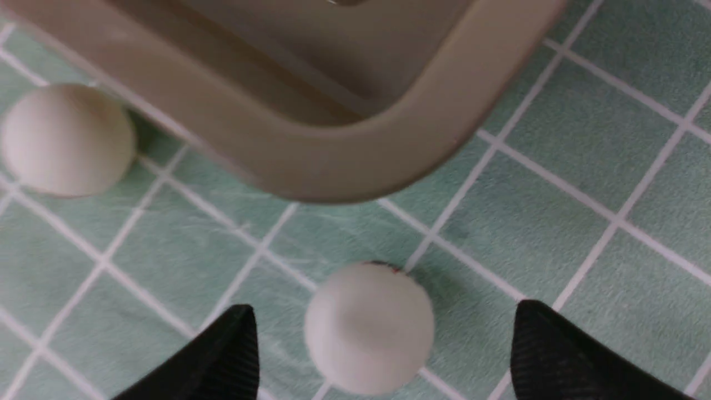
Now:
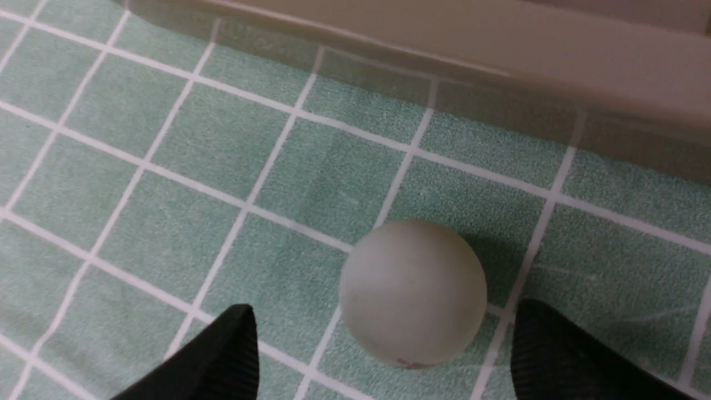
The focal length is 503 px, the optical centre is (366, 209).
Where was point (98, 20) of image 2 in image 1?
out of view
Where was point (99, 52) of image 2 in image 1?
out of view
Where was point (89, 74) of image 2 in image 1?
out of view
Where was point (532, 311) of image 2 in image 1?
on the gripper
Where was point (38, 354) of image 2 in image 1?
out of view
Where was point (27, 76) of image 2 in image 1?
out of view
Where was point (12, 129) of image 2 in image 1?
out of view
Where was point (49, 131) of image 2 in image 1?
out of view
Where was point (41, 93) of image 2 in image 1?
out of view
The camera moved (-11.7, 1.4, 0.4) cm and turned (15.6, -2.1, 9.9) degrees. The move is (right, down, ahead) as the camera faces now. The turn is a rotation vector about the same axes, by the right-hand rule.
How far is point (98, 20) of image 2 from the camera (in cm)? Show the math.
Match in image 1: out of view, so can't triangulate
Estimated depth ~ 22.5 cm
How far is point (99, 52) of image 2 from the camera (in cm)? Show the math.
Match in image 1: out of view, so can't triangulate
Estimated depth ~ 21.9 cm
